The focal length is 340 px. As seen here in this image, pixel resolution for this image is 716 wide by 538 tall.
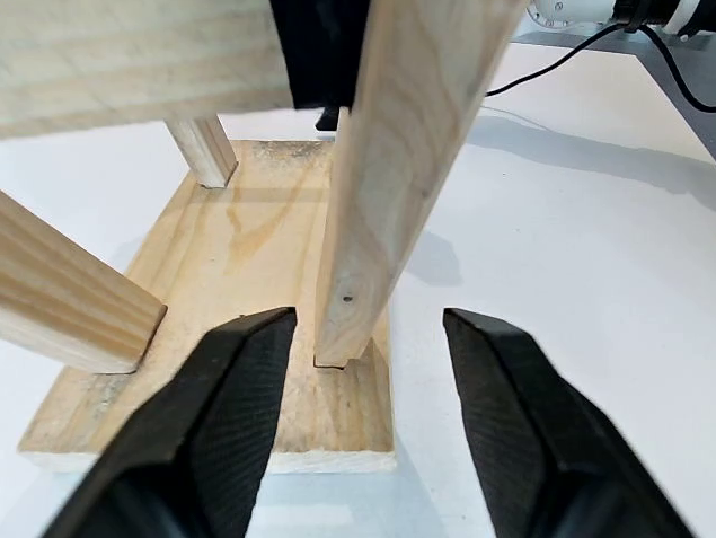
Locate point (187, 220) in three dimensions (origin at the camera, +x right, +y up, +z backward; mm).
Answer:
(-107, 30, -220)

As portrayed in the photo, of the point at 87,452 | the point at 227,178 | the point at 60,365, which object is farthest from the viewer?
the point at 227,178

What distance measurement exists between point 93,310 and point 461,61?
0.490ft

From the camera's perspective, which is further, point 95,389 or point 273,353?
point 95,389

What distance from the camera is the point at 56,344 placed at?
4.91 inches

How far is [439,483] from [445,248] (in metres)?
0.151

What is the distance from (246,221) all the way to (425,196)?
175 millimetres

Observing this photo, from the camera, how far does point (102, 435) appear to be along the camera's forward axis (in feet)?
0.409

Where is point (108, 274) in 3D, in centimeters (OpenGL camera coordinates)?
(-9.9, -0.2, -13.8)

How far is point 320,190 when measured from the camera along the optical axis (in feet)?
0.815

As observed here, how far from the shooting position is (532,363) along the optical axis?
0.206 feet

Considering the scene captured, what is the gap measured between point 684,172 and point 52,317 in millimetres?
451

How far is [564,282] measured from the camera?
0.693 ft

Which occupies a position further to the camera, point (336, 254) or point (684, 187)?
point (684, 187)

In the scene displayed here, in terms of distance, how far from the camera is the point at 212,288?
7.01 inches

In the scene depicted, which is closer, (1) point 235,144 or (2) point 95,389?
(2) point 95,389

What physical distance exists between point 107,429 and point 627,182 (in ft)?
1.265

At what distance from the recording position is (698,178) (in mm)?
296

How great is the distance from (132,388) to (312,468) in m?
0.081

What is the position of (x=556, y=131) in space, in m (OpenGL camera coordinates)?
(0.203, 0.140, -0.356)

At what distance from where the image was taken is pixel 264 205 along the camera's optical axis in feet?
0.768

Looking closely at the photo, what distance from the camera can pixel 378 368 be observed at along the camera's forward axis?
14.3cm

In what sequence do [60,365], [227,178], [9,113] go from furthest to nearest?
1. [227,178]
2. [60,365]
3. [9,113]
